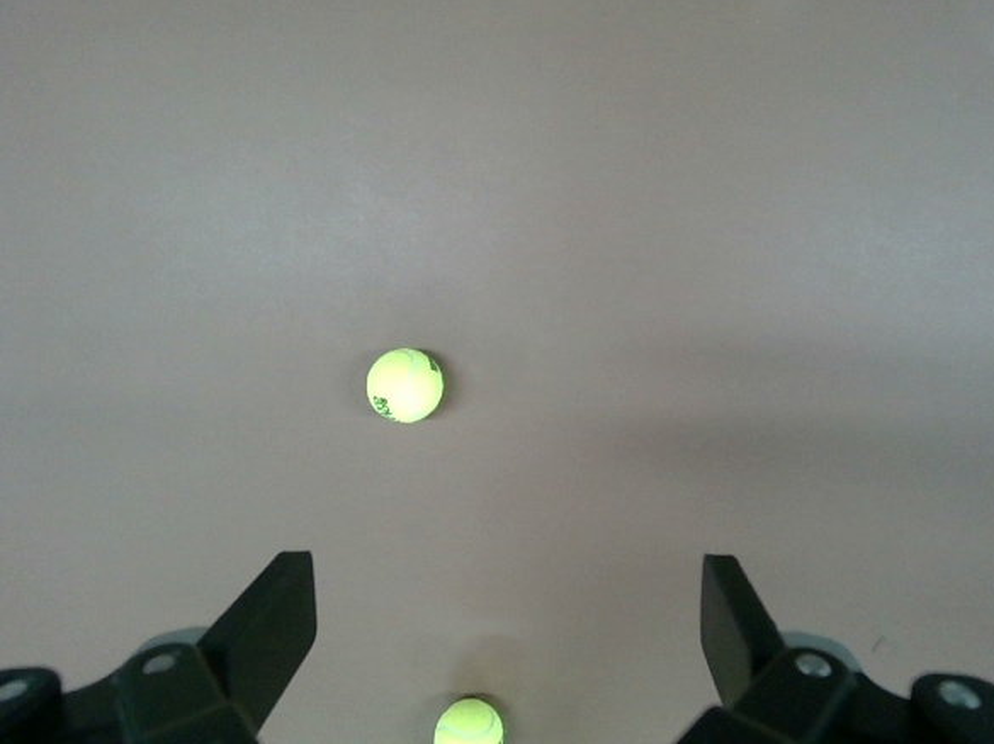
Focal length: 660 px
Please report the distance between the lens and the tennis ball seen at column 405, row 386. In centimeters, please.
It's 58.7 centimeters away.
